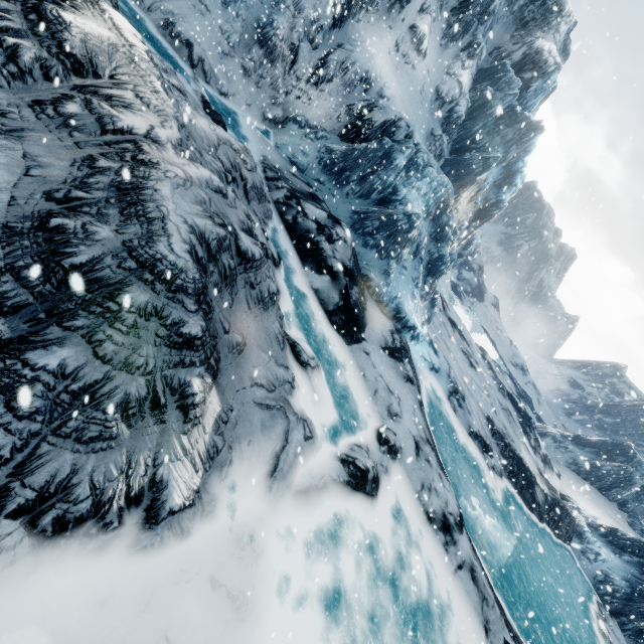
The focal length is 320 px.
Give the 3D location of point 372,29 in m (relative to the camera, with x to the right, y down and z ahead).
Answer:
(3.14, -18.04, 19.88)

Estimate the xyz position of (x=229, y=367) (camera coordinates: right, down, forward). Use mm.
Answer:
(-1540, 766, 5387)

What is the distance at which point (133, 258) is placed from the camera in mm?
3859

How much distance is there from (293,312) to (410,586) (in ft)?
22.7

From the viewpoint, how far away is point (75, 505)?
10.4 feet

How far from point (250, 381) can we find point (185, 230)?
2.73 metres

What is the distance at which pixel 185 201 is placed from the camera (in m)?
4.86

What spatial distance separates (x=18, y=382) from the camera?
10.0 ft

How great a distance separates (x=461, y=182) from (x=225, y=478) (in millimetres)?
30286

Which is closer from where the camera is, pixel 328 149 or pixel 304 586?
pixel 304 586

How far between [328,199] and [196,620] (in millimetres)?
14768

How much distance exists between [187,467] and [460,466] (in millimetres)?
12722

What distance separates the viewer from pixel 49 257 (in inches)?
135

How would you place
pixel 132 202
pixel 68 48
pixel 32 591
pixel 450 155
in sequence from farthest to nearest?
pixel 450 155 > pixel 68 48 > pixel 132 202 > pixel 32 591

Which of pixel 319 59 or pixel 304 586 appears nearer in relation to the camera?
pixel 304 586

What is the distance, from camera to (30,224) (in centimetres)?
356

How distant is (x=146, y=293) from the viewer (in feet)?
12.8

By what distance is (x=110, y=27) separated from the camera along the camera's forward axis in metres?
5.50

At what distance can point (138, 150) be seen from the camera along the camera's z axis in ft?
15.7

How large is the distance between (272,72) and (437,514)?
1804cm

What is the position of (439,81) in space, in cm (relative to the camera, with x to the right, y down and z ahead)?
(911, -1872, 2502)

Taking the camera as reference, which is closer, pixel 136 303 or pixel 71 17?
pixel 136 303

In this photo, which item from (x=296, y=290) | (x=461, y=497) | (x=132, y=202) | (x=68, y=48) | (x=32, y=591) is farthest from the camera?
(x=461, y=497)
